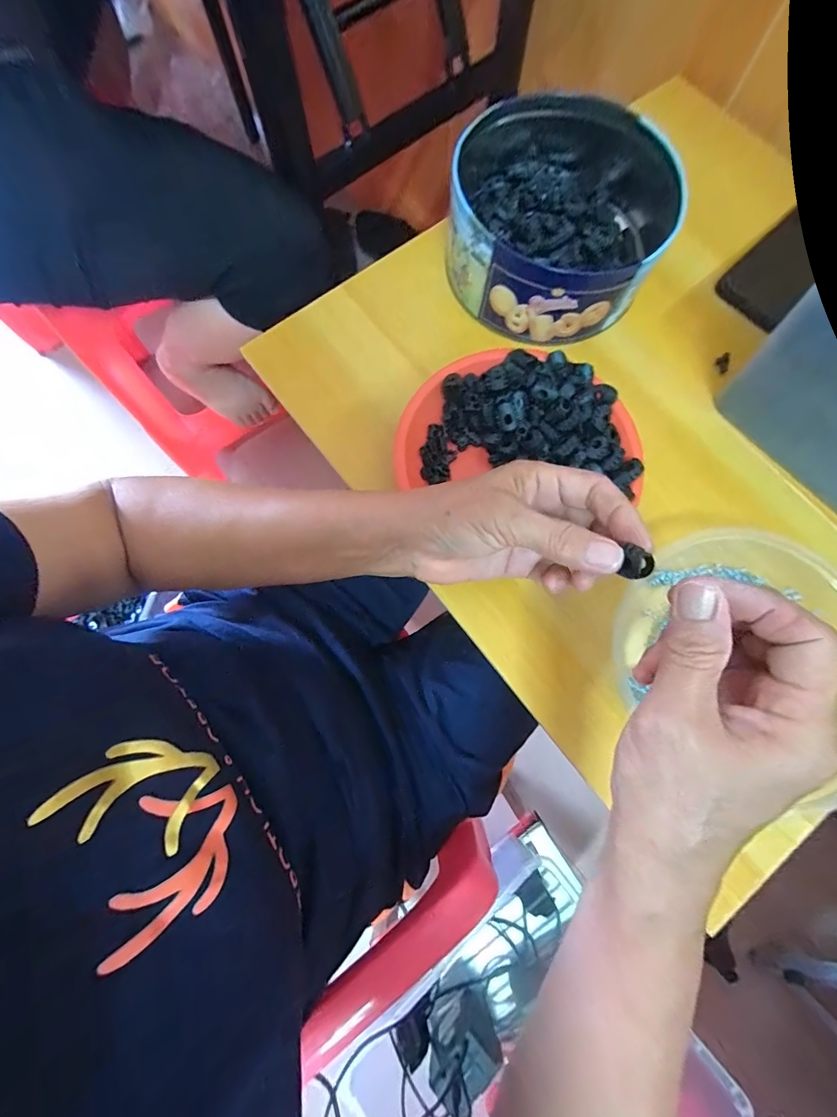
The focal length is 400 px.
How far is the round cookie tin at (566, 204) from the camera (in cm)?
36.7
